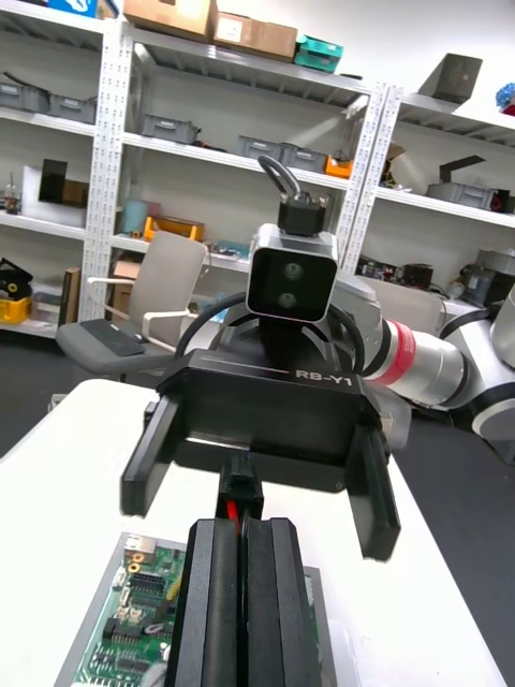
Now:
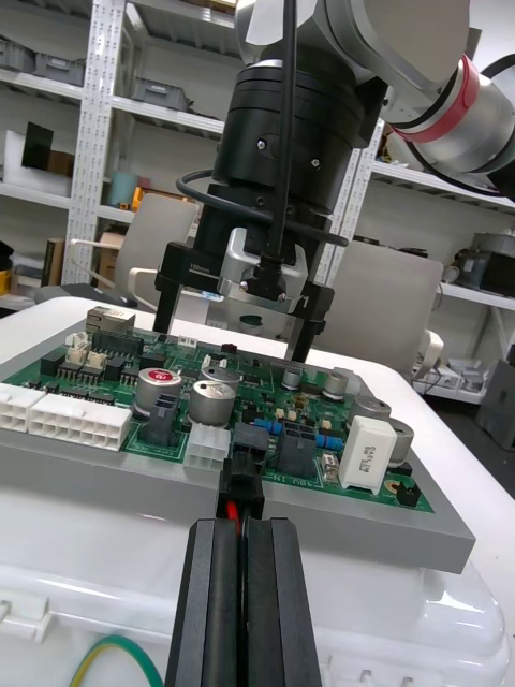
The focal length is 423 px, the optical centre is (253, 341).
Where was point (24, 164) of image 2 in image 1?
[41, 199]
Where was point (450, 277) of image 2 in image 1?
[455, 293]
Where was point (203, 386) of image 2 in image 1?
hidden
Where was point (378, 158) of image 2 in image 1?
[381, 183]
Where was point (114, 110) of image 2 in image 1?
[124, 145]
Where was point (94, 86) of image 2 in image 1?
[106, 123]
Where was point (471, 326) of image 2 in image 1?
hidden
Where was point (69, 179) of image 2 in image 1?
[83, 210]
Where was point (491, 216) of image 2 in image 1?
[497, 231]
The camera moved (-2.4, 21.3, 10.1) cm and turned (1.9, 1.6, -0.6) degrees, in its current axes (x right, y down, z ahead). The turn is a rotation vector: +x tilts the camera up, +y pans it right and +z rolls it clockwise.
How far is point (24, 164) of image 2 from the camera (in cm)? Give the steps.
Same point in image 1: (41, 199)
Lens distortion: small
With the camera's turn undone = (41, 199) rotated by (-1.9, -1.6, 0.6) degrees = (30, 210)
Parallax in y = 210 − 164 = 46 px
Pixels from centre = 210 − 341 = -131 px
Depth = (focal length × move down − pixels from centre × move ahead) ÷ parallax = (423 × 21.3 − (-131) × 10.1) ÷ 46 = (9009.9 − (-1323.1)) ÷ 46 = 10333 ÷ 46 = 224.6 cm
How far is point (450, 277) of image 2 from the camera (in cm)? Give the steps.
Same point in image 1: (455, 293)
Lens distortion: small
With the camera's turn undone = (455, 293) rotated by (-1.9, -1.6, 0.6) degrees = (440, 310)
Parallax in y = 310 − 277 = 33 px
Pixels from centre = 310 − 341 = -31 px
Depth = (focal length × move down − pixels from centre × move ahead) ÷ parallax = (423 × 21.3 − (-31) × 10.1) ÷ 33 = (9009.9 − (-313.1)) ÷ 33 = 9323 ÷ 33 = 282.5 cm
